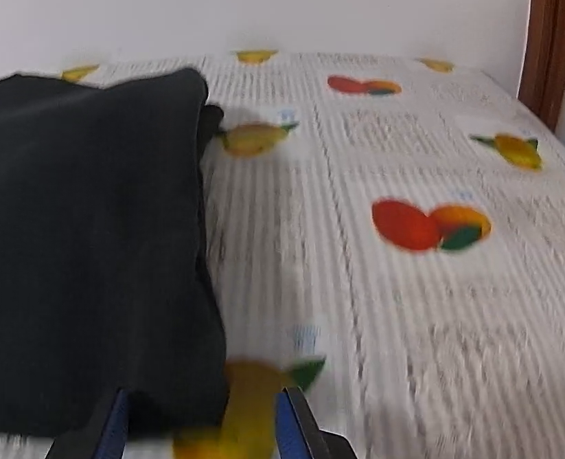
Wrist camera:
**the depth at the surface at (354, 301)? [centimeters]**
21.6 cm.

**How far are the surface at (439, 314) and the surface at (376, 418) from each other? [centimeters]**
About 7.0 cm.

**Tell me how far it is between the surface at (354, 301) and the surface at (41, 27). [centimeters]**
I'd say 56.7 cm.

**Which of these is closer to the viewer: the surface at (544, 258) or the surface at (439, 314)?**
The surface at (439, 314).

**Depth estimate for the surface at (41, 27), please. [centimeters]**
The surface at (41, 27) sits about 48.8 cm away.

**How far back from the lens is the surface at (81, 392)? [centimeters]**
It's 14.4 cm away.

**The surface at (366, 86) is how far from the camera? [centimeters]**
Approximately 44.2 cm.

